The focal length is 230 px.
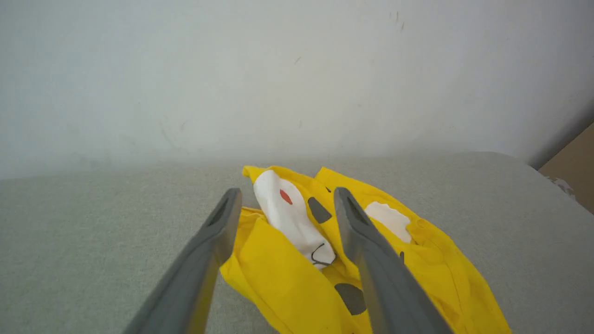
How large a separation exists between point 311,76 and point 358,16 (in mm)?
115

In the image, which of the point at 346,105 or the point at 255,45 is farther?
the point at 346,105

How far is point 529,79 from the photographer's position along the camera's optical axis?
1.632 feet

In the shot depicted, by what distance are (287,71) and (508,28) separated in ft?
1.39

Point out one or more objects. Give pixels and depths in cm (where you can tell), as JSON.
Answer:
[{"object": "pale wall", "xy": [278, 69], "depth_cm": 38.4}, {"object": "garment", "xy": [274, 273]}]

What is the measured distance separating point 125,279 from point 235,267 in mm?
109

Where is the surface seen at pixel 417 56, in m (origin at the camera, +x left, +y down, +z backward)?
(-0.225, -0.193, -0.412)

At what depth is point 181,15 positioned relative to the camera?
0.31m

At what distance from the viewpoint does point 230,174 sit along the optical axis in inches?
13.43

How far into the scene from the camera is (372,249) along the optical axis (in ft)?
0.23

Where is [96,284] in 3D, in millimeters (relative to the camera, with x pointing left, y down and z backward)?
(181, 112, -202)

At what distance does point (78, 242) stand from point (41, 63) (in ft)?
0.90

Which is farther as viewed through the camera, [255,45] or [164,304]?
[255,45]

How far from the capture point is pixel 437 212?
1.116 ft

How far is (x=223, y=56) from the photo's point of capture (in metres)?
0.35

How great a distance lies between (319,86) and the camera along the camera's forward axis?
419 millimetres

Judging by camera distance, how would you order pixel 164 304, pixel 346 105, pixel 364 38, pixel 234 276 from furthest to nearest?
pixel 346 105, pixel 364 38, pixel 234 276, pixel 164 304

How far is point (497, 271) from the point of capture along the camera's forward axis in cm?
27.3
